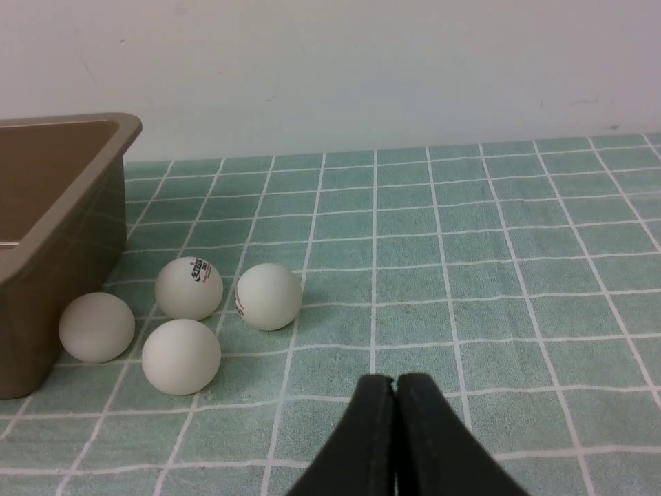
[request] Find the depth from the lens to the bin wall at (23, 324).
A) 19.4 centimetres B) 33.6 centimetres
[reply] B)
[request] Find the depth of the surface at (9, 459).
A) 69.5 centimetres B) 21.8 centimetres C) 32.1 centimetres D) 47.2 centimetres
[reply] C)
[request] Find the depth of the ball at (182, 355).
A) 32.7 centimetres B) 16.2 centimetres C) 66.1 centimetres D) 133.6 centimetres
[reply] A)
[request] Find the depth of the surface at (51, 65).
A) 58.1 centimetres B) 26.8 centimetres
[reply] A)
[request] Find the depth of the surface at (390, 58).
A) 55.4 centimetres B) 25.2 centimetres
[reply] A)
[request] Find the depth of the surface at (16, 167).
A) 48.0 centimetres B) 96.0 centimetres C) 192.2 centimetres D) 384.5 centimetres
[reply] A)
